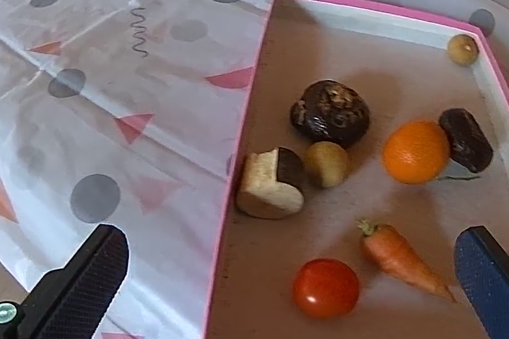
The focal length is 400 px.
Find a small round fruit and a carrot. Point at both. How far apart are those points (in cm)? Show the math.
Small round fruit: pixel (327, 164), depth ≈ 21.3 cm
Carrot: pixel (385, 246), depth ≈ 18.3 cm
Offset in the image plane ≈ 4.6 cm
Depth offset = 21.3 - 18.3 = 3.0 cm
Distance = sqrt(offset in the image plane^2 + depth offset^2) = sqrt(4.6^2 + 3.0^2) = 5.5 cm
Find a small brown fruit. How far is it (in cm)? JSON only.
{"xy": [461, 49], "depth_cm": 31.8}
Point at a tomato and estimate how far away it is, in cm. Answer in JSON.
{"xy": [324, 284], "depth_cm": 16.5}
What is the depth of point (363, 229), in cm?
19.3
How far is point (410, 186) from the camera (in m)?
0.23
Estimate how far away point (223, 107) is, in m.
0.26
